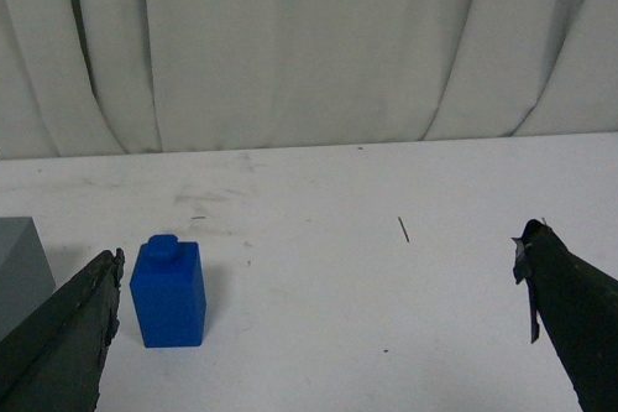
the block at pixel <167, 285> physical width: 2 inches
